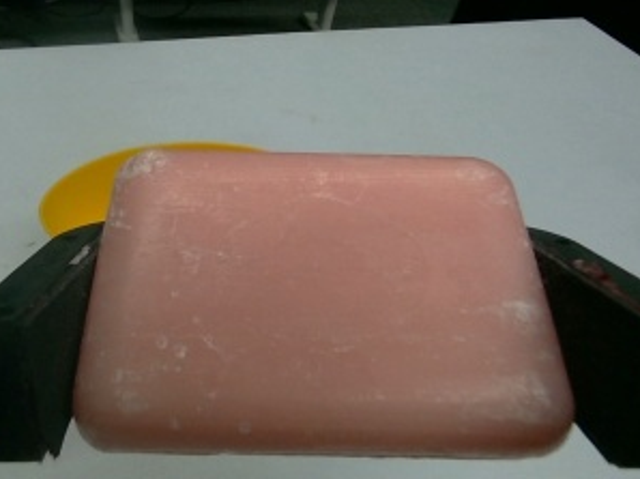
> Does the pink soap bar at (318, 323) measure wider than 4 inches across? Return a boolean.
false
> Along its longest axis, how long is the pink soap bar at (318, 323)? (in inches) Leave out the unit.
2.9
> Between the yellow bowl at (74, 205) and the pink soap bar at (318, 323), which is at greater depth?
yellow bowl
